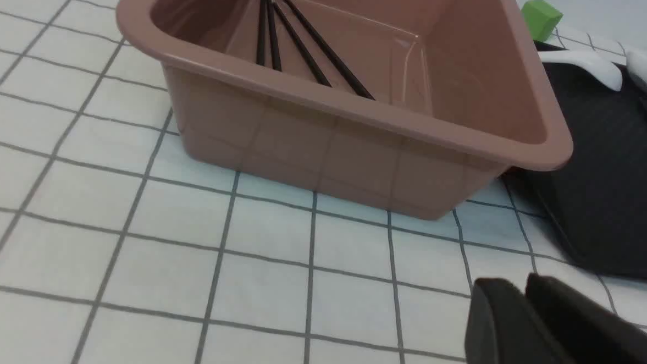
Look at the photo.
what is distance of the box at pixel (354, 110) to the camera
Measure in centimetres. Roughly is fine. Say it as you would aloud.
=> Twenty-two centimetres
depth of the surface at (350, 53) relative to the surface at (33, 232), how much more
Measure in centimetres. Roughly is fine. Say it as you would aloud.
=> Nineteen centimetres
how far away is the surface at (70, 189) from the camera in this shot
Measure in centimetres. Roughly is fine. Say it as you would aloud.
=> Twenty-six centimetres
If I'm looking through this camera, how far away is the surface at (479, 187)? Measure in centimetres. Roughly is fine. Say it as you would aloud.
=> Twenty-eight centimetres
